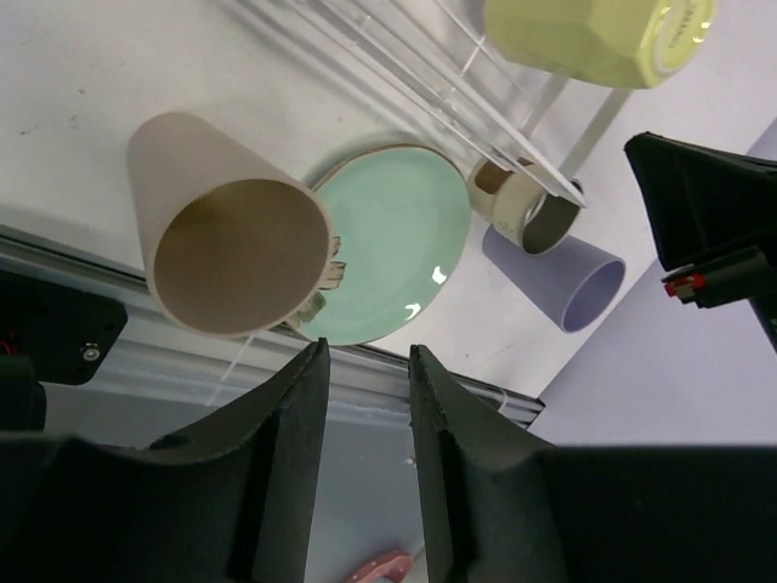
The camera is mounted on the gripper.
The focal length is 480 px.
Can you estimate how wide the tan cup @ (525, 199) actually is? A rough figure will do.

Around 5 cm, I'd say.

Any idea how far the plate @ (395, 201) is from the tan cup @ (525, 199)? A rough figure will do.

Around 11 cm.

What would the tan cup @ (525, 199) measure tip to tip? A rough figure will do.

My estimate is 11 cm.

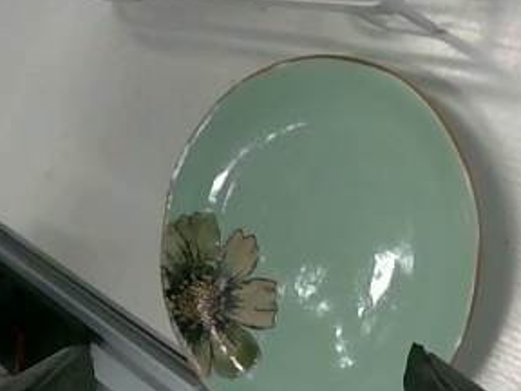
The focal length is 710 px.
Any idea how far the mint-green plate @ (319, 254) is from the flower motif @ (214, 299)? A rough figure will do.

Around 8 cm.

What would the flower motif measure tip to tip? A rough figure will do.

My estimate is 10 cm.

